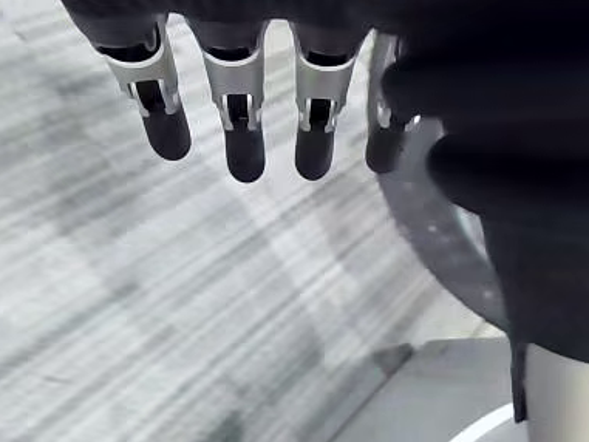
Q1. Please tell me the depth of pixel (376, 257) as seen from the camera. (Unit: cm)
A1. 71.2

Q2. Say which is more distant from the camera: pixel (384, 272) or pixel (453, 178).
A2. pixel (384, 272)

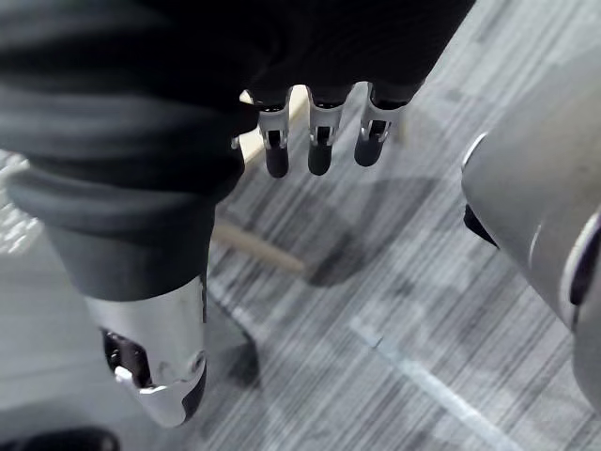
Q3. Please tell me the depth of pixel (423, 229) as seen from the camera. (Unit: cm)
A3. 55.3

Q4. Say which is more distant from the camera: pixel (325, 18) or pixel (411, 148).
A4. pixel (411, 148)

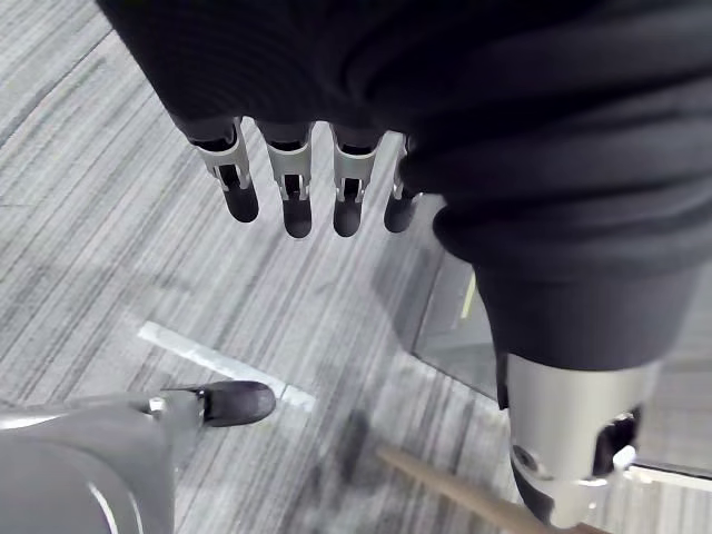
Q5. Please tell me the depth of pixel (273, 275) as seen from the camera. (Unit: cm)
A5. 59.8

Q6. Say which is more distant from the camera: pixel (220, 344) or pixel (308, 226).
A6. pixel (220, 344)

